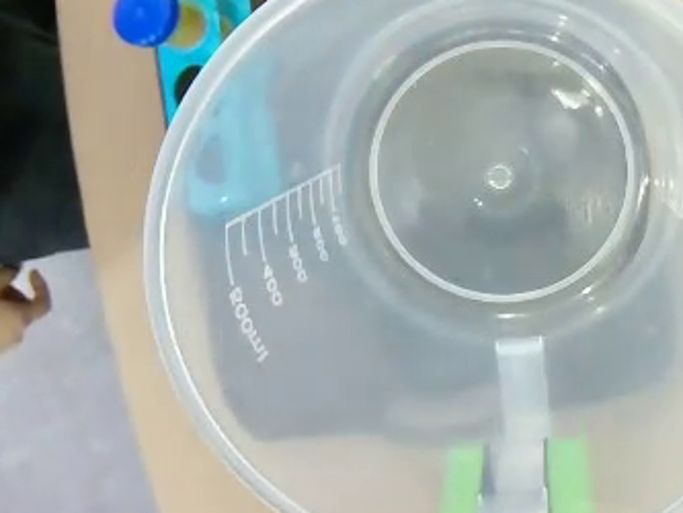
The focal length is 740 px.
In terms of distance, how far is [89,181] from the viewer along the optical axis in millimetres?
506

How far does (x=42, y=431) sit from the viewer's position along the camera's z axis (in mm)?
1661

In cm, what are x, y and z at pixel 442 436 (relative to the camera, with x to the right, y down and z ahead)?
(1.9, 3.4, 13.7)

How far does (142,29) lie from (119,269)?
0.203m

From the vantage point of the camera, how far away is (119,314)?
51.5 centimetres

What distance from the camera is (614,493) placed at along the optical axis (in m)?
0.108

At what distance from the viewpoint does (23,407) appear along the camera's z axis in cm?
166.5

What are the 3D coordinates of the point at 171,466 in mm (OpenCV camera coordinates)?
(-128, 151, 523)

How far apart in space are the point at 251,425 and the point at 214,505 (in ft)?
1.458

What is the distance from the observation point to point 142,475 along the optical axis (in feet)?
5.263

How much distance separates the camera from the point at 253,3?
0.458 m

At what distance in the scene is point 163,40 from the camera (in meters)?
0.360

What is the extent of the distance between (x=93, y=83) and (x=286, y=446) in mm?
445

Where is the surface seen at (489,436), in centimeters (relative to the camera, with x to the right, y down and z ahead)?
(2.8, 3.4, 13.6)

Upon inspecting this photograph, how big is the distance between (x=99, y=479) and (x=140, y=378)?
1.274 meters

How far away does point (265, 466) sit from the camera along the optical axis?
4.23 inches
